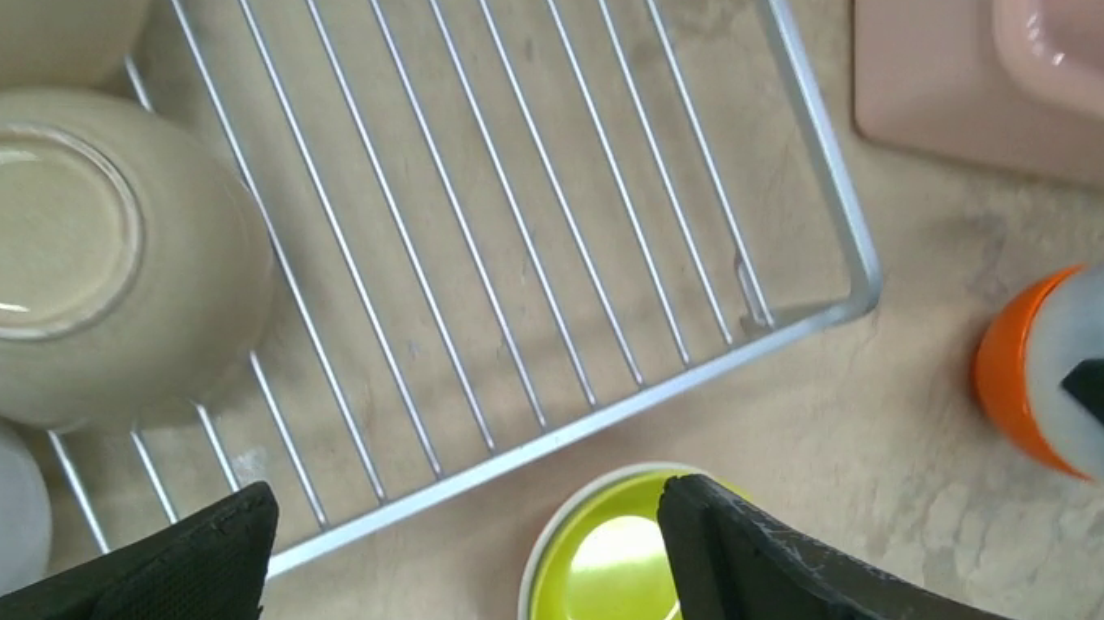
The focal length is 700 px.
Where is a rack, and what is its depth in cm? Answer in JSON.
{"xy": [484, 163], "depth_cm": 32.9}
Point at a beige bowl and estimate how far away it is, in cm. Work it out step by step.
Location: (69, 247)
Edges: (55, 91), (87, 424)
Apparent size = sqrt((87 - 55)^2 + (424 - 91)^2) = 335 px
Real size: about 9.6 cm
Depth = focal length * real size / apparent size = 700 * 9.6 / 335 = 20.1 cm
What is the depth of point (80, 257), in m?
0.19
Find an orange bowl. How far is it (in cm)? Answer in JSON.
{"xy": [1000, 356], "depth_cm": 35.7}
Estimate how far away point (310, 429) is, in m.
0.30
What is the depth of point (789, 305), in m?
0.37
